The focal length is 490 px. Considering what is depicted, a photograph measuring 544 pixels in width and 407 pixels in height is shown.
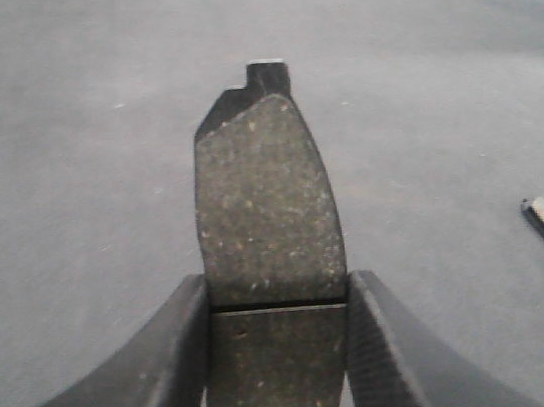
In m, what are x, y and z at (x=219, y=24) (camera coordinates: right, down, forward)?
(-0.078, -0.269, 0.735)

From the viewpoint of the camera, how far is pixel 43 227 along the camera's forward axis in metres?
0.429

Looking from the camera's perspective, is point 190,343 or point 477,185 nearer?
point 190,343

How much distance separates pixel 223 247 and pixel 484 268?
412 millimetres

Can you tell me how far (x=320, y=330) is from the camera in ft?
0.387

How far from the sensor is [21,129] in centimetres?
50.9

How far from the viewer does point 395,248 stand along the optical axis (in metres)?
0.468

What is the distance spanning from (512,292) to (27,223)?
43.1 cm

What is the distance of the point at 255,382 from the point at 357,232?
36.4cm

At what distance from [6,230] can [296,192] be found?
1.245 feet

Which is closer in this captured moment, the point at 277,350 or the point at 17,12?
the point at 277,350

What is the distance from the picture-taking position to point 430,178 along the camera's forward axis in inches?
21.66

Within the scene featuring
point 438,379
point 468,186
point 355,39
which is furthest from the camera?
point 355,39

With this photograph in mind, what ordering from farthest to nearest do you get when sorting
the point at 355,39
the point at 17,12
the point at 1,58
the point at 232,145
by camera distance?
1. the point at 355,39
2. the point at 17,12
3. the point at 1,58
4. the point at 232,145

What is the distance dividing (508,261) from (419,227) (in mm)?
88

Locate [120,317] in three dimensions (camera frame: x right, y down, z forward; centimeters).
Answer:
(-11.4, 8.6, 38.3)

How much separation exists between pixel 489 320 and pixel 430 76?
1.357 ft

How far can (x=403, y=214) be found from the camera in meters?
0.503

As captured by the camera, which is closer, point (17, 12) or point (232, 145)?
point (232, 145)

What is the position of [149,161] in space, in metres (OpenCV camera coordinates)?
(-0.124, -0.043, 0.504)

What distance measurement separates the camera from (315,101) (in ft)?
2.055

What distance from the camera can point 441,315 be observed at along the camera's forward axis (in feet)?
1.394

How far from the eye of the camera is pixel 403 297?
429mm
